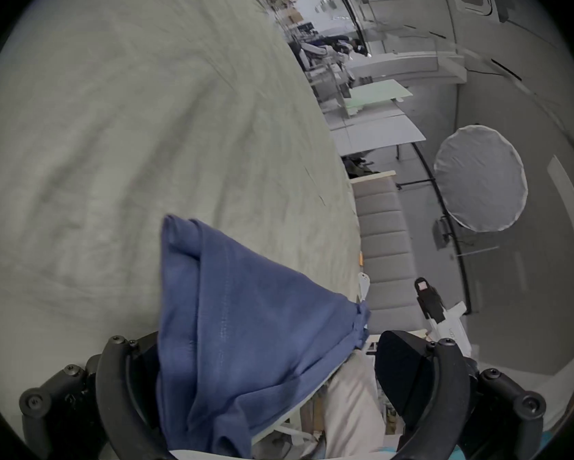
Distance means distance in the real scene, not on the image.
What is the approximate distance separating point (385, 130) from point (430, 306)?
3.32 meters

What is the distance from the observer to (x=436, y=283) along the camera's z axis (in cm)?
463.5

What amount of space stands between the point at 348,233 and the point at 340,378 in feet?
1.79

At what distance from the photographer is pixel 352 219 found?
997mm

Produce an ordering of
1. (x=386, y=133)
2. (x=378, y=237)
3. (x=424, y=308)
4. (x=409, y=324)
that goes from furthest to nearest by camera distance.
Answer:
1. (x=386, y=133)
2. (x=378, y=237)
3. (x=409, y=324)
4. (x=424, y=308)

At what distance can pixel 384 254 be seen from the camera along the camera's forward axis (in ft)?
3.68

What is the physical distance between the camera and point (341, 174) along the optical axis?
3.190 feet

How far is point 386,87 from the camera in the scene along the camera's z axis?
3163 mm

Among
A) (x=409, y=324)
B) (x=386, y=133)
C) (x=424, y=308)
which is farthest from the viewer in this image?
(x=386, y=133)

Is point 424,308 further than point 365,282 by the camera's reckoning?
No

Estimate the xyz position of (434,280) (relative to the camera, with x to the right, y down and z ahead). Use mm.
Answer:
(4496, 1469, 4724)

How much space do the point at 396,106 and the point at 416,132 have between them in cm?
112.9

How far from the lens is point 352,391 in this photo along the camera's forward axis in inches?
16.15

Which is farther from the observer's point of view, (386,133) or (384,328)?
(386,133)

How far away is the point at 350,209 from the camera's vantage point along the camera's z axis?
1.04 metres

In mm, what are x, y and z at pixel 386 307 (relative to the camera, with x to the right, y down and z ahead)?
(583, 441, 982)

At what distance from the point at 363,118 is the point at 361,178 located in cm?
264.2

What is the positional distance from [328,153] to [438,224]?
22.334 ft

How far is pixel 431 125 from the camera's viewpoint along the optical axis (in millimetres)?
5903

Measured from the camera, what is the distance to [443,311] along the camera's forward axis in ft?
1.05

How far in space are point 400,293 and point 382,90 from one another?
13.812 ft

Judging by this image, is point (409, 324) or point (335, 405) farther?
point (409, 324)

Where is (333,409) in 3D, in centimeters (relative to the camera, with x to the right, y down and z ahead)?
(12.8, 48.2, 36.8)
